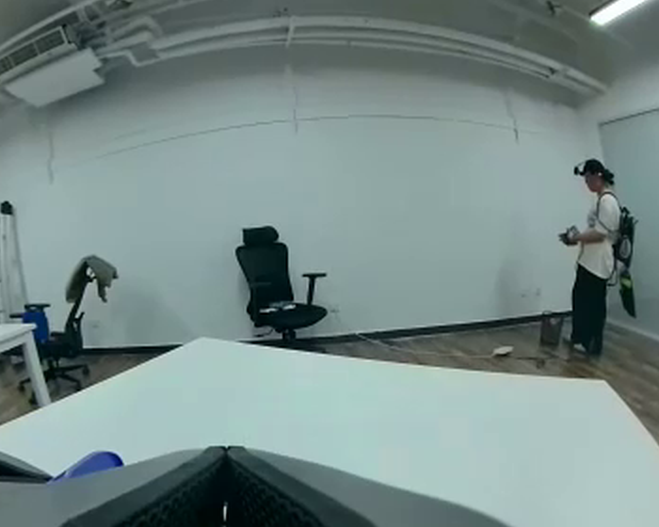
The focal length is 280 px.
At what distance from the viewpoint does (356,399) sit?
43.1cm

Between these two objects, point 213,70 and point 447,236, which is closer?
point 213,70

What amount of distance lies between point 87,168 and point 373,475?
3111 millimetres

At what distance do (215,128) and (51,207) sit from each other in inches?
72.37

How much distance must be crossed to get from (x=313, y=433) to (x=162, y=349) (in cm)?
255.4

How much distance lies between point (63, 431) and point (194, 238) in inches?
89.77

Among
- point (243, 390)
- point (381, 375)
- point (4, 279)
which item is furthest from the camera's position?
point (4, 279)

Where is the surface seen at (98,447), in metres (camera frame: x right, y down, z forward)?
(-0.286, 0.241, 0.237)

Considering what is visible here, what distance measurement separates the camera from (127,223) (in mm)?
2151

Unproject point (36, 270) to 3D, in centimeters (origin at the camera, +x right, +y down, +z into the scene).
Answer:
(-292.8, -4.7, 189.9)

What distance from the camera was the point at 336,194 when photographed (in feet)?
8.537

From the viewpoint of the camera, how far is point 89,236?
205.5 centimetres

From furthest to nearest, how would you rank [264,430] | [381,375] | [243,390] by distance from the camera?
[381,375], [243,390], [264,430]

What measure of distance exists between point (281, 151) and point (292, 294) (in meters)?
1.266

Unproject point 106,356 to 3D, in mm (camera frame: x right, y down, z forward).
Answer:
(-2135, 892, 2085)

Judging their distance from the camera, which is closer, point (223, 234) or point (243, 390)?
point (243, 390)

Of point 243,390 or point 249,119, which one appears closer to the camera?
point 243,390

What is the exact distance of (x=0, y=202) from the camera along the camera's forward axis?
1.734m

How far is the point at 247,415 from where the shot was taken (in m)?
0.369

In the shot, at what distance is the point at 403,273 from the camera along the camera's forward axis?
9.194 feet

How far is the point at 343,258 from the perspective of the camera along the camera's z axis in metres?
2.655

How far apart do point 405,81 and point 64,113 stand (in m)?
3.372

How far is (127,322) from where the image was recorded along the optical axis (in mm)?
2188
